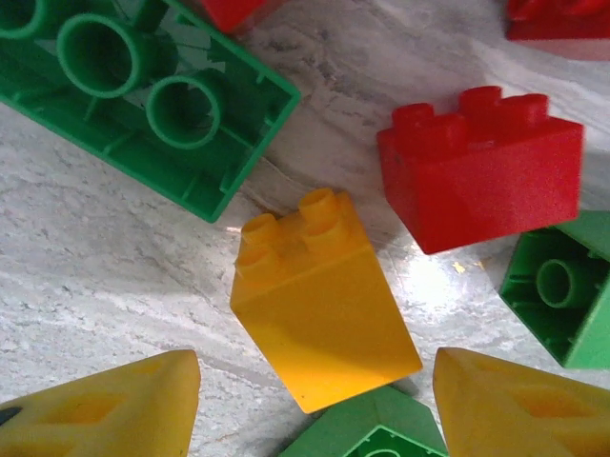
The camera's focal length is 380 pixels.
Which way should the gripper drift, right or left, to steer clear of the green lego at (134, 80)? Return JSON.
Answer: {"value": "right"}
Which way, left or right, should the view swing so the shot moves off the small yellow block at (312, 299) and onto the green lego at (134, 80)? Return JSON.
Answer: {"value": "left"}
